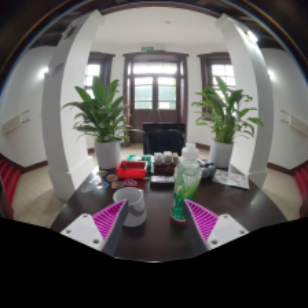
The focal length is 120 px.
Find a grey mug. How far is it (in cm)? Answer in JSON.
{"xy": [132, 205], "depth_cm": 27.4}
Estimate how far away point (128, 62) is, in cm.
259.9
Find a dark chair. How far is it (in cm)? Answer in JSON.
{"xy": [162, 138], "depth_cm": 110.3}
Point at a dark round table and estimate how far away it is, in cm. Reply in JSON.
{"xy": [158, 237], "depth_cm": 27.5}
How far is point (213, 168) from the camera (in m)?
0.513
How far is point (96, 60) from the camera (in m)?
2.313
